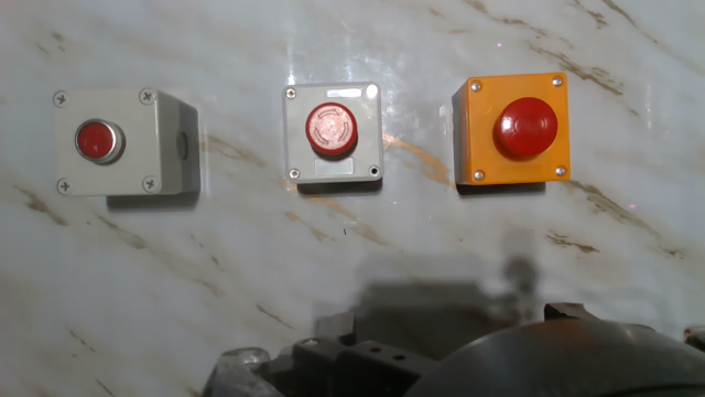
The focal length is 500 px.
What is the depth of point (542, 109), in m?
0.339
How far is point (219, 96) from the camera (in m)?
0.426
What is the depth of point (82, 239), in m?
0.429
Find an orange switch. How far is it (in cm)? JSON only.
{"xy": [512, 131], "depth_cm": 34.2}
